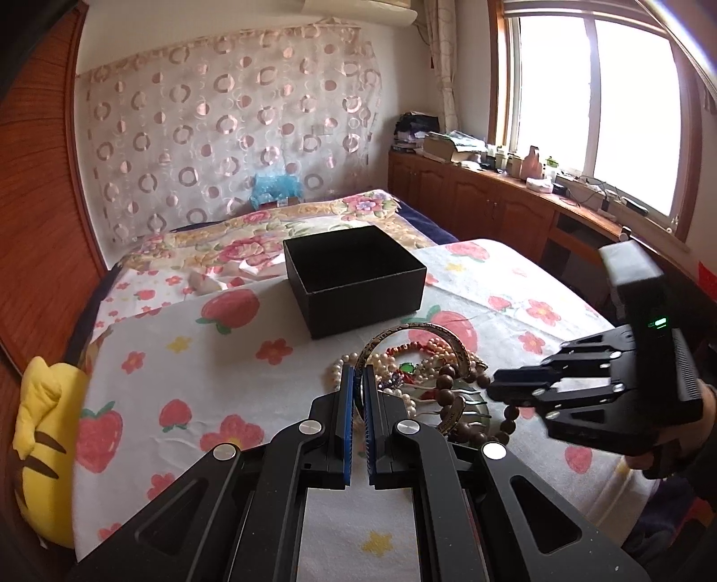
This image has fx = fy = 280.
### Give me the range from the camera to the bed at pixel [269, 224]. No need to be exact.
1.2m

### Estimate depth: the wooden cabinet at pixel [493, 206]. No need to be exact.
1.4m

